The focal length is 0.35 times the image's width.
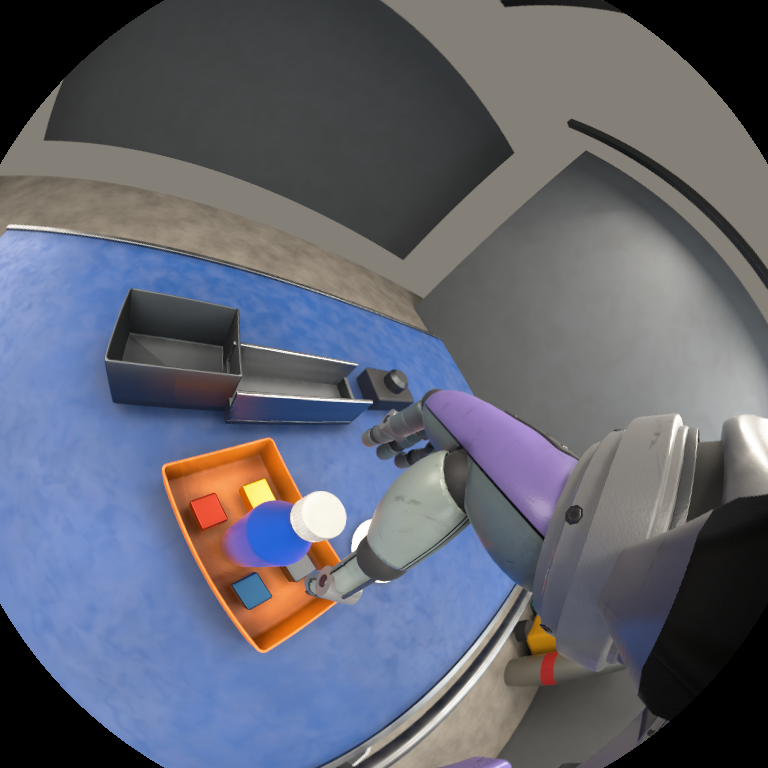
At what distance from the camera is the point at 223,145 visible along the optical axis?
90.19 inches

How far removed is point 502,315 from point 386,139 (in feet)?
11.770

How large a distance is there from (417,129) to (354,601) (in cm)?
544.5

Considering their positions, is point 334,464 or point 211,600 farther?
point 334,464

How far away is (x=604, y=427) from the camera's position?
80.12 inches

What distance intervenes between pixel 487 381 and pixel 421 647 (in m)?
3.038

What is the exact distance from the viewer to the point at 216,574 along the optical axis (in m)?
0.205

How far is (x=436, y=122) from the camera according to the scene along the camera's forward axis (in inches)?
118.59

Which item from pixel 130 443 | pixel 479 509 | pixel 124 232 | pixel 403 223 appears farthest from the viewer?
pixel 403 223

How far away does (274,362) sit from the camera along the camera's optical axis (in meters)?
0.396

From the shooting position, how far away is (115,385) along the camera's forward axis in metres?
0.201

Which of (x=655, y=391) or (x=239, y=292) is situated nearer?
(x=239, y=292)

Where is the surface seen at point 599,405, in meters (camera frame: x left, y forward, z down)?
(-2.202, 2.098, 0.220)

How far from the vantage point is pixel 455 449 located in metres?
0.090

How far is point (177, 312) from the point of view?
300mm

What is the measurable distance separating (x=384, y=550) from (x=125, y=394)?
353 millimetres

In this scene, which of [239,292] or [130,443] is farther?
[239,292]

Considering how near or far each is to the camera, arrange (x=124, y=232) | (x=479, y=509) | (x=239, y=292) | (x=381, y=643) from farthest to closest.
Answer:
(x=124, y=232)
(x=239, y=292)
(x=381, y=643)
(x=479, y=509)

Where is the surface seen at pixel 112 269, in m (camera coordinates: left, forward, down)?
(0.518, 0.283, -0.218)

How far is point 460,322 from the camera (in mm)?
3360

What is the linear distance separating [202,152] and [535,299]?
16.787 ft

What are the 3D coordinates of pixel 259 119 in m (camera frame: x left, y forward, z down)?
(1.810, 2.185, -3.846)

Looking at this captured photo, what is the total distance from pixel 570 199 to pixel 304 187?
4066 millimetres
